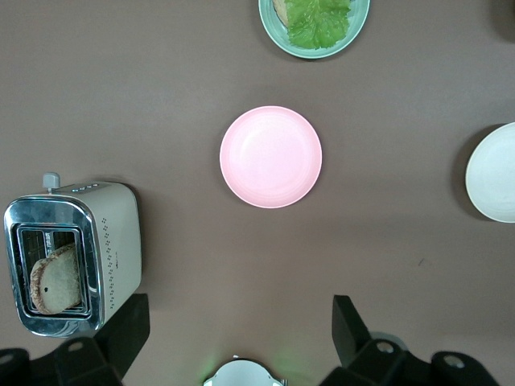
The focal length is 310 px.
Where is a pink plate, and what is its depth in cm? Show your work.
Location: (270, 152)
Opposite edges: (220, 157), (321, 157)
Size in the image = 321 - 220 = 101 px
Actual size: about 19.9 cm
Depth = focal length * actual size / size in the image = 310 * 19.9 / 101 = 61.1 cm
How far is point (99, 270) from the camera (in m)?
0.513
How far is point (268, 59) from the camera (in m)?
0.596
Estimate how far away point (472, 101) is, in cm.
59.5
